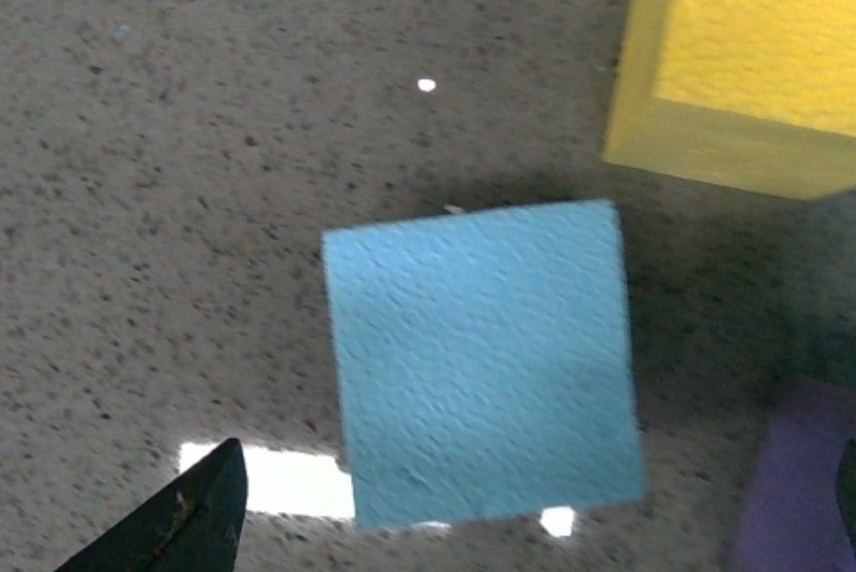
Query: Which way do you tap the yellow cube near column 799, row 58, left or right in this view, to close the gap between it and the resting blue block near column 482, row 323?
Result: left
Query: Would turning the camera right swing it away from or toward the yellow cube near column 799, row 58?
Result: toward
